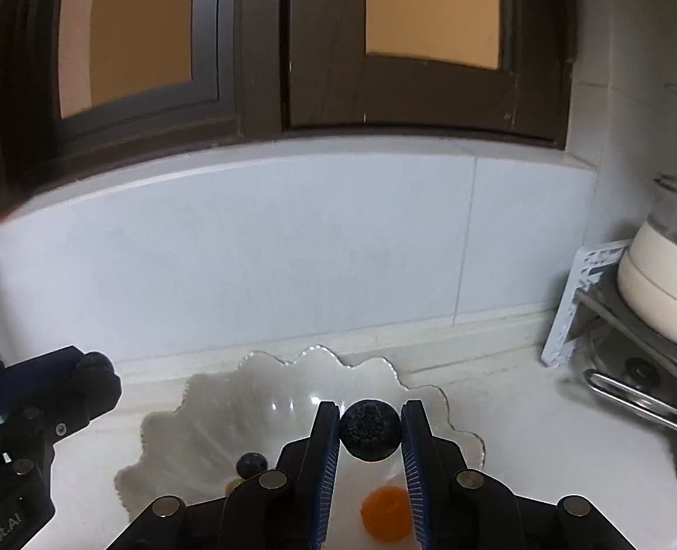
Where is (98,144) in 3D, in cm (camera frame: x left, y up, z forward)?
(30.4, 17.2, 35.7)

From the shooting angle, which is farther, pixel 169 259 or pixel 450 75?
pixel 450 75

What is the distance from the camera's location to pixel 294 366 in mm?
337

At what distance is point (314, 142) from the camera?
327 millimetres

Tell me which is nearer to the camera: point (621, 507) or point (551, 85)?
point (621, 507)

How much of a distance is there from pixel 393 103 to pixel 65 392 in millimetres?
362

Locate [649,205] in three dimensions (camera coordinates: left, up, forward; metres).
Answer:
(-0.454, 0.121, 0.377)

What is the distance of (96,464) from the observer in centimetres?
28.1

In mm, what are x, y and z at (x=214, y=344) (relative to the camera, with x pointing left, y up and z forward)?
(131, -70, 357)

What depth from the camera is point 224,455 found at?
0.29m

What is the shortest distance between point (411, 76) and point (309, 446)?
361 mm

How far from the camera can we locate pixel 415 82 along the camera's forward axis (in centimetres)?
33.5

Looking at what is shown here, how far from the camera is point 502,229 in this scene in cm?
35.8

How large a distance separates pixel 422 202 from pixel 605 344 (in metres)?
0.30

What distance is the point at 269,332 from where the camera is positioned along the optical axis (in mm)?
362

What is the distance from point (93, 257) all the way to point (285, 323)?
0.684 feet

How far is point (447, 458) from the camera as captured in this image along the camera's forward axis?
0.272 ft

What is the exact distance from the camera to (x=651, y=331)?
24.1cm

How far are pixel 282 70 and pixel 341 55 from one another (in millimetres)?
59

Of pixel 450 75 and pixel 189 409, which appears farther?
pixel 450 75

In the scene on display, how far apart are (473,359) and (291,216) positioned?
28.1 centimetres
